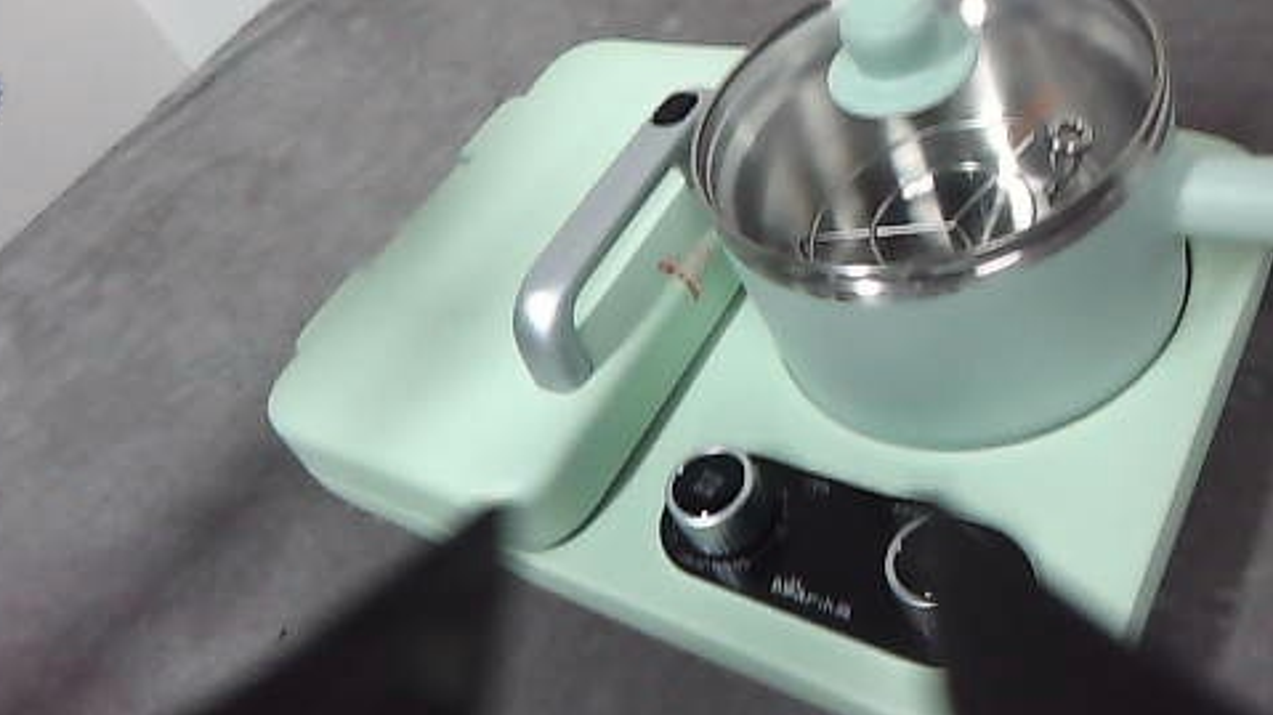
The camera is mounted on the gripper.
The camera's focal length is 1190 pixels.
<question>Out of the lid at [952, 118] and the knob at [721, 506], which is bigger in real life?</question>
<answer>the lid</answer>
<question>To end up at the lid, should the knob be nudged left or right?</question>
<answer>right</answer>
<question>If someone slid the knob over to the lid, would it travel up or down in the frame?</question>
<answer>up</answer>
